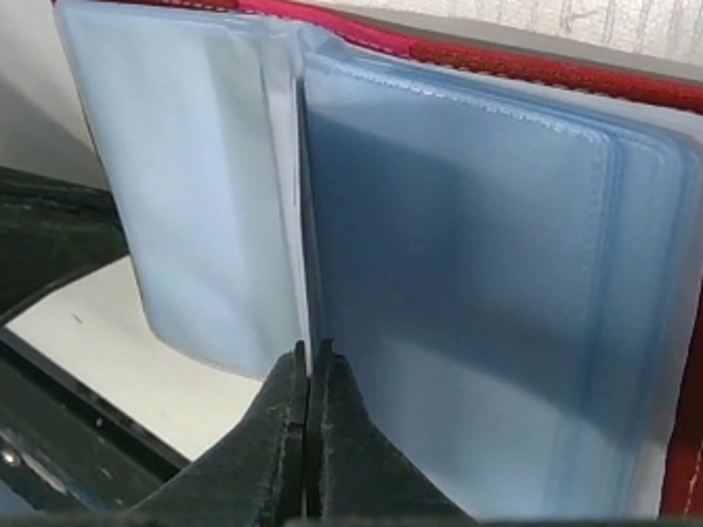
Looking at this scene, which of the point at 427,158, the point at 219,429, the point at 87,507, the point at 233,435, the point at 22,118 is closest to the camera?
the point at 233,435

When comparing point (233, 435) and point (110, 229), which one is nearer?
point (233, 435)

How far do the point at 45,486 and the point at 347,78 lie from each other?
35.1 cm

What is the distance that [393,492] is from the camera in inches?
3.30

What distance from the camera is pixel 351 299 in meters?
0.163

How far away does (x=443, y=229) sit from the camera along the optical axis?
0.451 feet

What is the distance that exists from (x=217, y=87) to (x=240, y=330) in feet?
0.209

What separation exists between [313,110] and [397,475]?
0.249ft

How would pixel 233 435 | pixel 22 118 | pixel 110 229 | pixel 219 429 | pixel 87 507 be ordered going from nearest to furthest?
pixel 233 435 → pixel 110 229 → pixel 22 118 → pixel 219 429 → pixel 87 507

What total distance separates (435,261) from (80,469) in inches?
11.13

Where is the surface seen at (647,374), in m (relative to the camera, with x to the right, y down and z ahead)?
(0.045, 0.017, 0.125)

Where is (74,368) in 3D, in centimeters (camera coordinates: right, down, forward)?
(-10.5, 4.0, 31.3)

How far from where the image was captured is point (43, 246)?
0.208 meters

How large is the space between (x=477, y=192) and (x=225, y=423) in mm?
150

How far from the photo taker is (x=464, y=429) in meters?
0.160

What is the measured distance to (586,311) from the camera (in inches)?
4.98

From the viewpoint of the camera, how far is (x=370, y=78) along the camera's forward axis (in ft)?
0.439

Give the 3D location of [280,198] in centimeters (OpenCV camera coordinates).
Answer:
(-1.4, -1.3, 16.6)

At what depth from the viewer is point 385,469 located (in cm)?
9.1

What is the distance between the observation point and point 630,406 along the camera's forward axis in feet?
0.428

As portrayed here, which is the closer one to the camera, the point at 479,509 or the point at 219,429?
the point at 479,509

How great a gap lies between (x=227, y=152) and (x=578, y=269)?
0.078 metres

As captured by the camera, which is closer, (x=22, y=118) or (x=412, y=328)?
(x=412, y=328)
